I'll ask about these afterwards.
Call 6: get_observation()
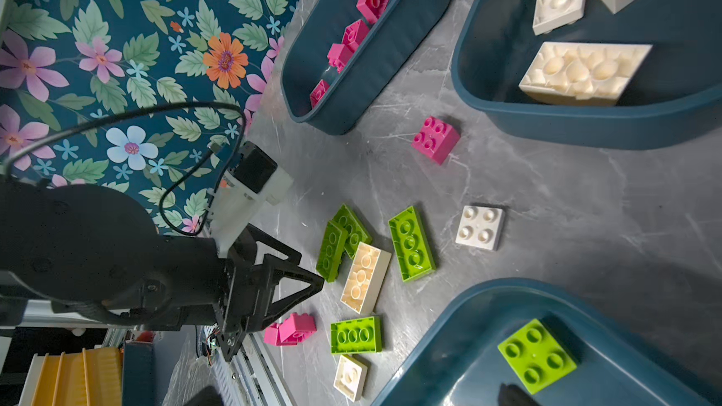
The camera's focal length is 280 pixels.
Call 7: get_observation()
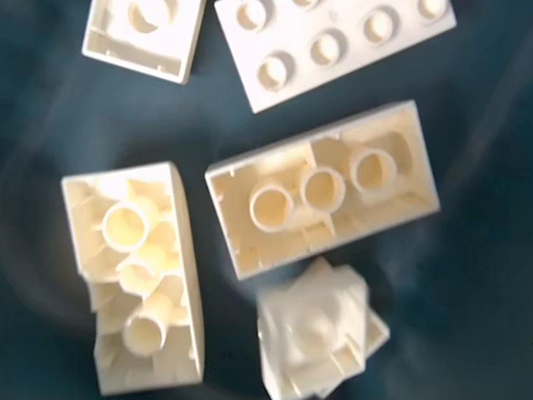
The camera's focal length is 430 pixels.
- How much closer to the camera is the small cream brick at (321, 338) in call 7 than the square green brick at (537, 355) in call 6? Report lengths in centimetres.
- 3.8 cm
